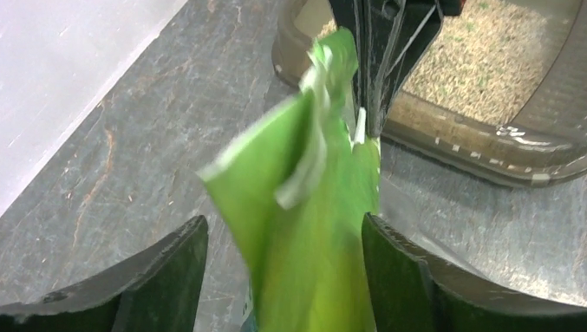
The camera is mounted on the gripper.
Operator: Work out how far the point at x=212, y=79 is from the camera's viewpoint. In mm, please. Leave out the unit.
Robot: 550
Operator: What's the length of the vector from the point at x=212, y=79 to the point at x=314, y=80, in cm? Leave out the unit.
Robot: 44.7
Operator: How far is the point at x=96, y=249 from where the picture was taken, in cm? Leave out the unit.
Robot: 47.7
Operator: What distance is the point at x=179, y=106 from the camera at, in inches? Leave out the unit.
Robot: 21.5
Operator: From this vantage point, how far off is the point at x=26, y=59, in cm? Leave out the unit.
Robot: 50.7
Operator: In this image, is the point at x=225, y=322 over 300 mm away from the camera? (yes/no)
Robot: Yes
